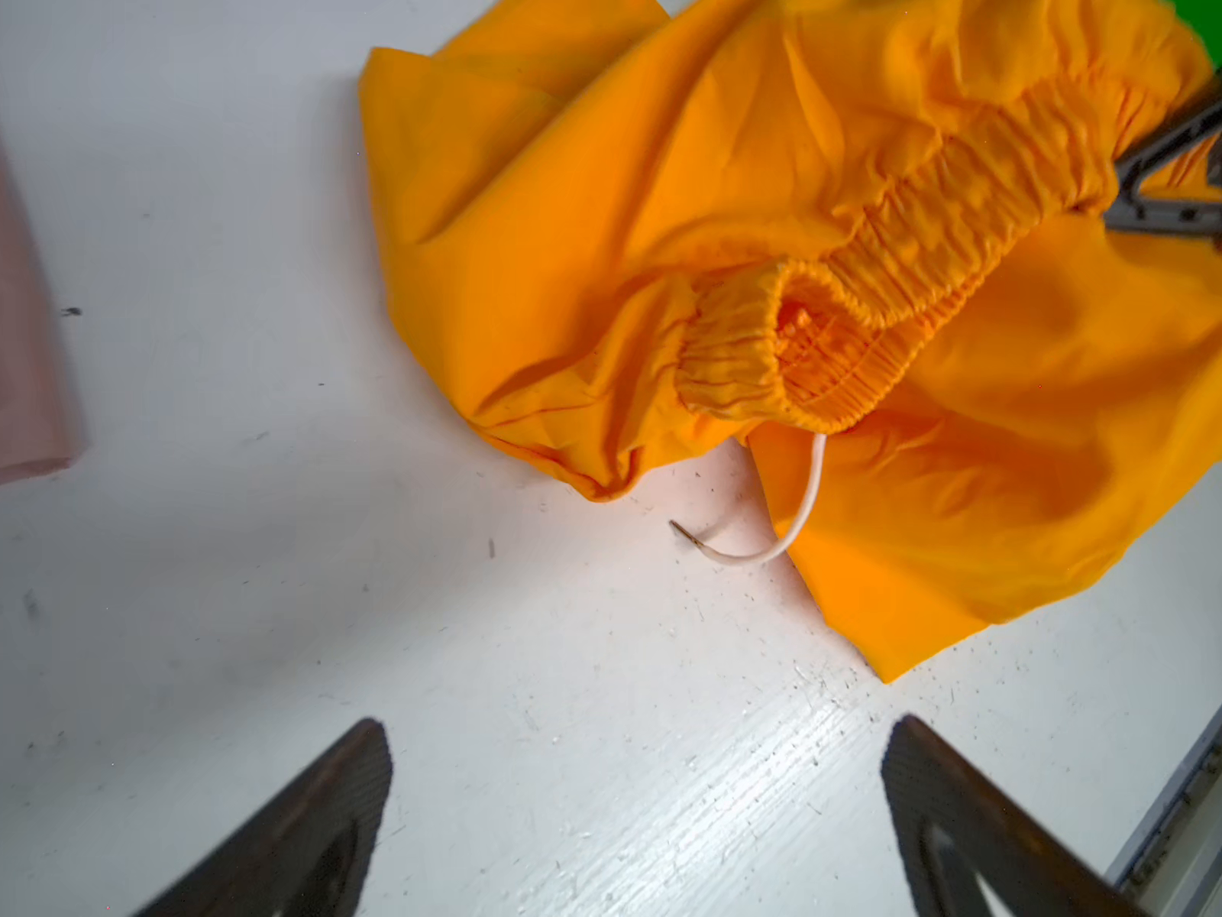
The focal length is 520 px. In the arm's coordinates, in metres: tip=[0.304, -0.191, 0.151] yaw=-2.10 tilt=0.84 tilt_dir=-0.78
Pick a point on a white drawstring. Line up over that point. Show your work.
White drawstring: pixel (773, 552)
Spot straight below the gripper: (545, 687)
Gap right in the image ≈ 0.099 m
Gap up in the image ≈ 0.053 m
Image right, in the arm's axes = (cos(yaw), sin(yaw)) = (cos(-2.10), sin(-2.10)) = (-0.505, -0.863)
Image up, in the arm's axes = (-sin(yaw), cos(yaw)) = (0.863, -0.505)
Move = gap right × image right + gap up × image up = 0.099 × (-0.505, -0.863) + 0.053 × (0.863, -0.505) = (-0.004, -0.112) m
New position = tip + move = (0.304, -0.191) + (-0.004, -0.112) = (0.300, -0.303) m
Distance to move = √((-0.004)² + (-0.112)²) = 0.112 m
Lined up already (within 0.02 m)? 0.112 ≥ 0.02, so no
